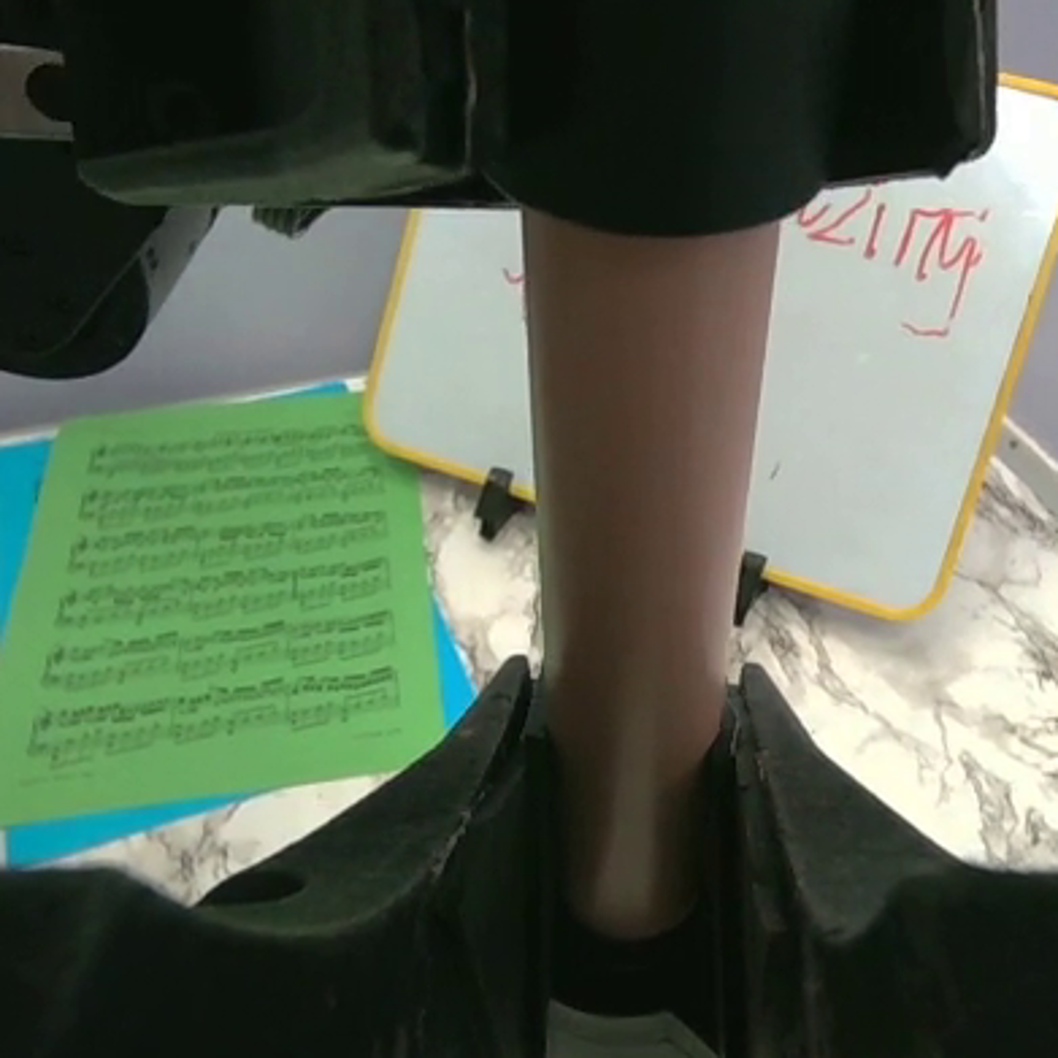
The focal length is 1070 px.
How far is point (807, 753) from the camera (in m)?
0.103
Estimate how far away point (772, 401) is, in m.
0.563
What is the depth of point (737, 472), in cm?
9.5
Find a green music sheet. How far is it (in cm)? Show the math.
Position in the image: (223, 634)
Opposite edges: (15, 626), (426, 577)
Apparent span = √((426 − 15)² + (626 − 577)²) = 414 px
Real span ≈ 20.4 cm
Distance from the camera = focal length × real span / apparent span = 1070 × 20.4 / 414 = 52.7 cm
